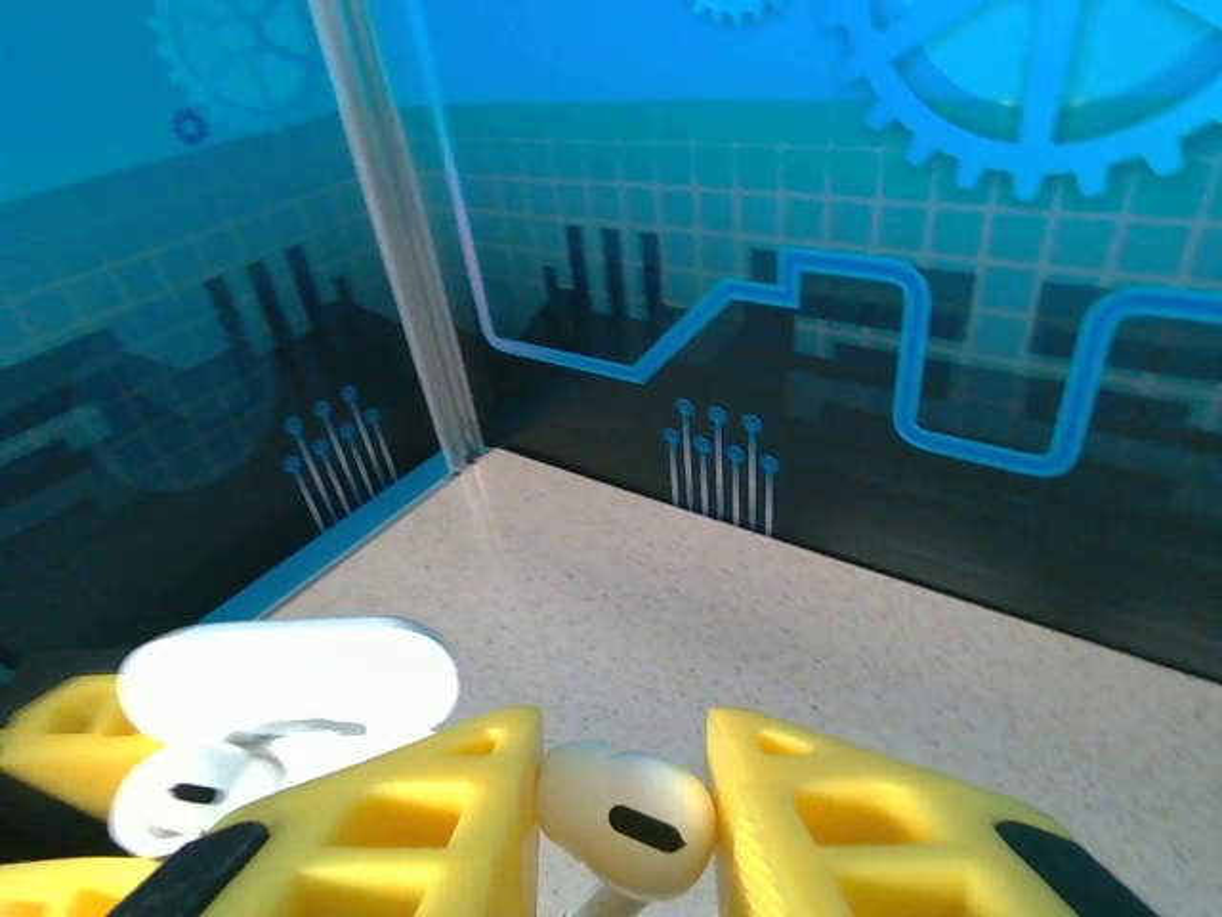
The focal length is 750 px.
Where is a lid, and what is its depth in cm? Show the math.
Position in the image: (205, 682)
Endpoints: (285, 622), (289, 727)
Size in pixels = √((289 - 285)² + (727 - 622)²) = 105 px
True size ≈ 2.0 cm
Distance = focal length · true size / size in pixels = 750 · 2.0 / 105 = 14.3 cm
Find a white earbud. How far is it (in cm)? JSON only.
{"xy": [631, 812], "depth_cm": 8.2}
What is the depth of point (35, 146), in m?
0.566
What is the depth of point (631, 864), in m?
0.081
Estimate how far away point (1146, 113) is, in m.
0.418
